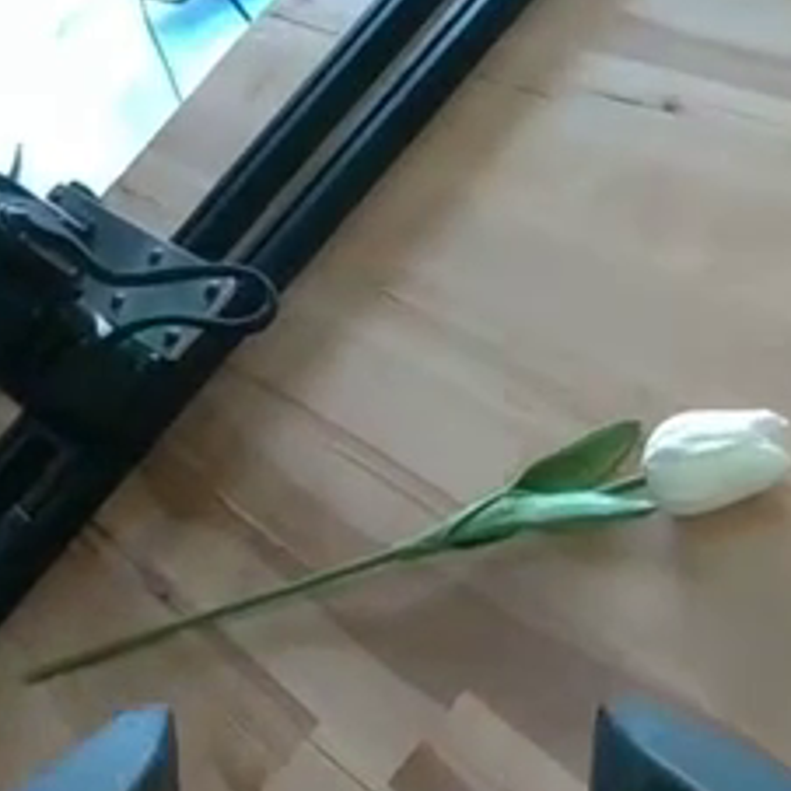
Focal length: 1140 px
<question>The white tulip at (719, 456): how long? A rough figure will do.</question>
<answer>Maybe 5 centimeters.</answer>
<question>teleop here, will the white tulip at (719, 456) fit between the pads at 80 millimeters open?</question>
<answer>Yes.</answer>
